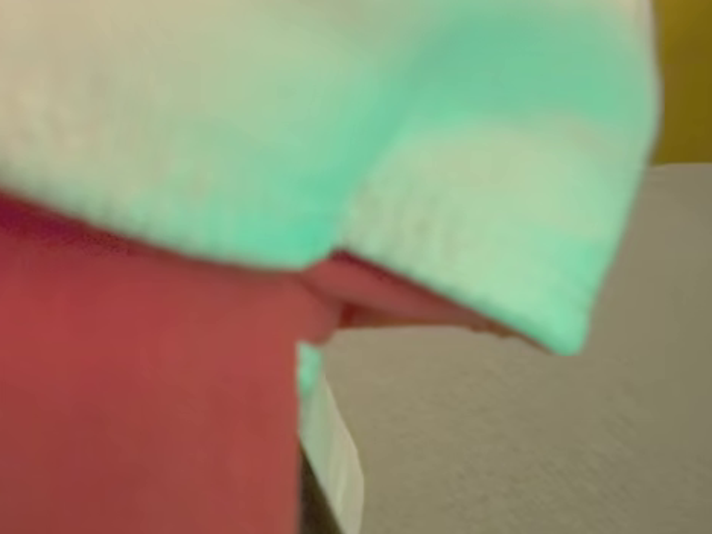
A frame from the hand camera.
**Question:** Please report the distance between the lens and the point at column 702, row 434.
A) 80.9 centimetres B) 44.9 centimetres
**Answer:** B)

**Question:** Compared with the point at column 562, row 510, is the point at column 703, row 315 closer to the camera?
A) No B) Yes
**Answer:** A)

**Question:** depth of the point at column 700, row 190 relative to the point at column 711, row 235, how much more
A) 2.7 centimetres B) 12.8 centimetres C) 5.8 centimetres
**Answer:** B)

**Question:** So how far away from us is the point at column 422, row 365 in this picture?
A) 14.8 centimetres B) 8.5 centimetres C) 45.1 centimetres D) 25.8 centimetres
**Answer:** C)

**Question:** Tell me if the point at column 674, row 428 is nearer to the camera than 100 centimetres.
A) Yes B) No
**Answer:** A)

